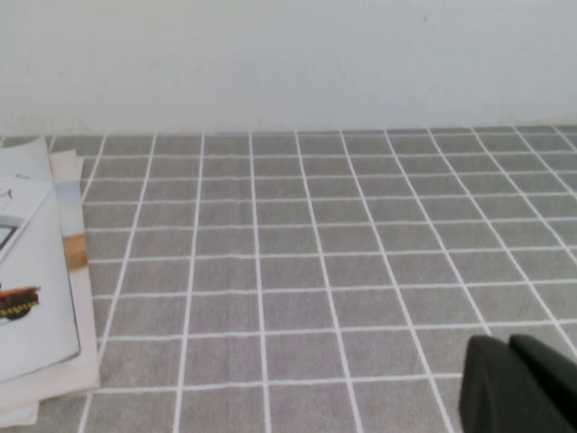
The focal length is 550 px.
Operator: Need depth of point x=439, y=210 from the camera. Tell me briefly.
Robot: From the lens, point x=439, y=210 is about 48.1 centimetres away.
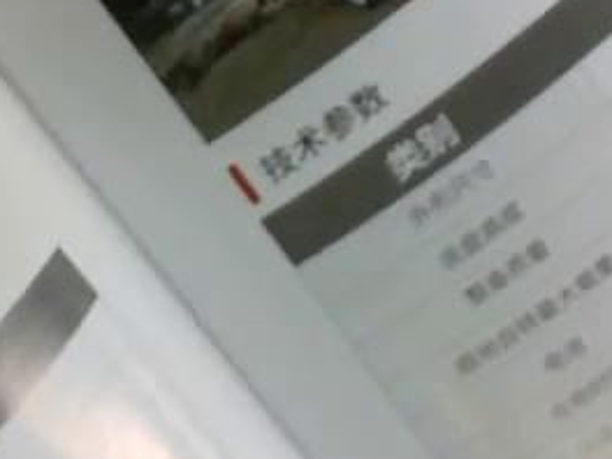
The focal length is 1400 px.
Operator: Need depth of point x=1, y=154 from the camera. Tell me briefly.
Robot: From the lens, point x=1, y=154 is about 17.7 centimetres away.
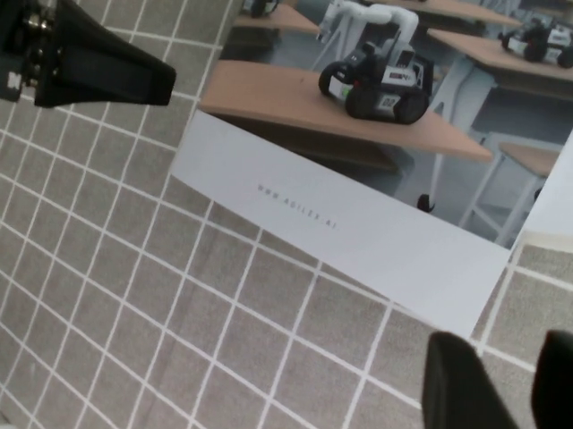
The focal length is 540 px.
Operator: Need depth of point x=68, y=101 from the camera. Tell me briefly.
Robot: From the lens, point x=68, y=101 is about 29.9 centimetres away.
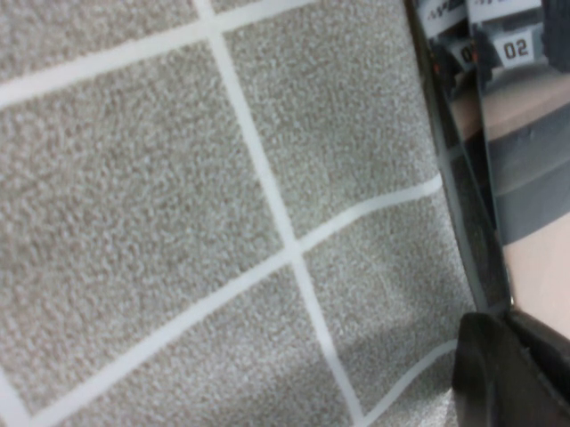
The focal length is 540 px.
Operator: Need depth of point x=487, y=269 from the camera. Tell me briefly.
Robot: From the lens, point x=487, y=269 is about 11.8 centimetres away.
